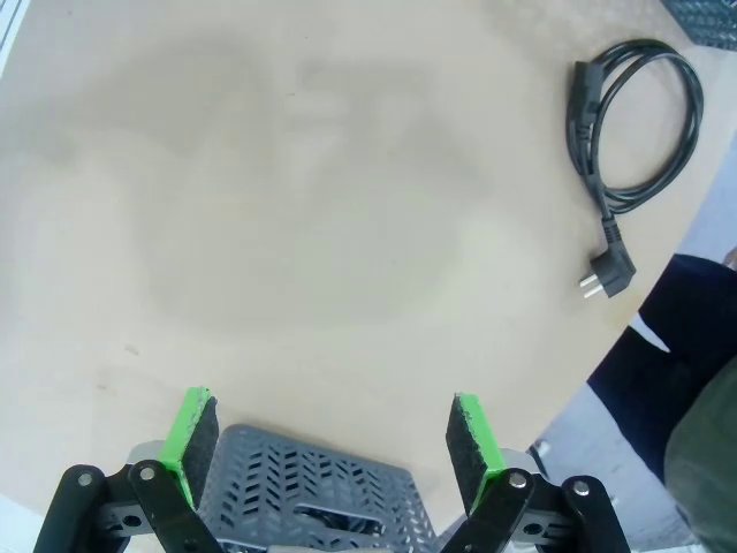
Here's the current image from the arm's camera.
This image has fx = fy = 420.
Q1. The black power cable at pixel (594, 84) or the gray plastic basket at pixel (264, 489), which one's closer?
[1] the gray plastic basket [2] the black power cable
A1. 2

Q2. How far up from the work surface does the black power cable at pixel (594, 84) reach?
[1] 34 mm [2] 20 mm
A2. 1

